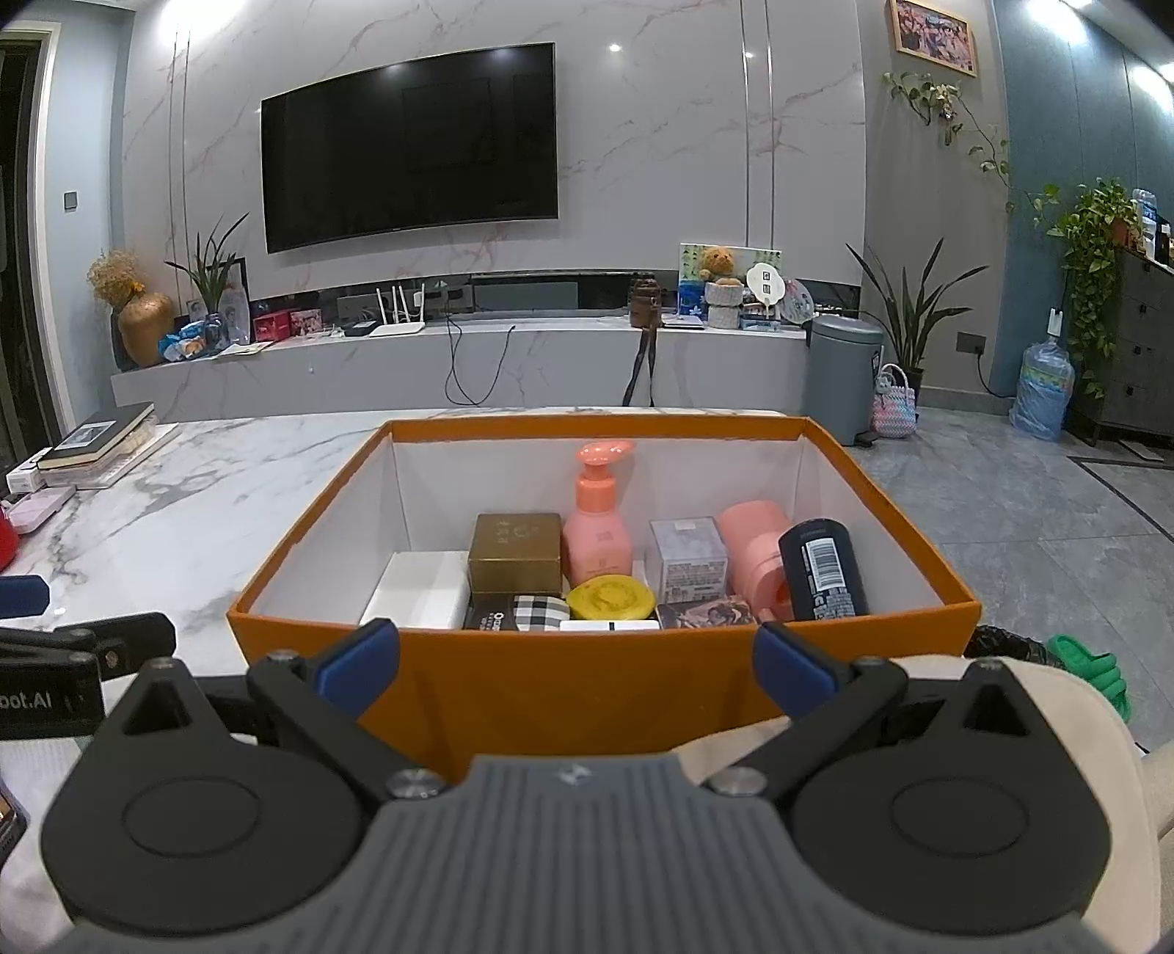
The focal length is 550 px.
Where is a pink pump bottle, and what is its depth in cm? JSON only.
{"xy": [596, 541], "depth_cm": 35.5}
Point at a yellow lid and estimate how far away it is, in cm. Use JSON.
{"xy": [605, 597], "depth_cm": 34.0}
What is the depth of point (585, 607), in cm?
33.5
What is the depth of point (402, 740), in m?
0.195
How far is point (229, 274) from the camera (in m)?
1.964
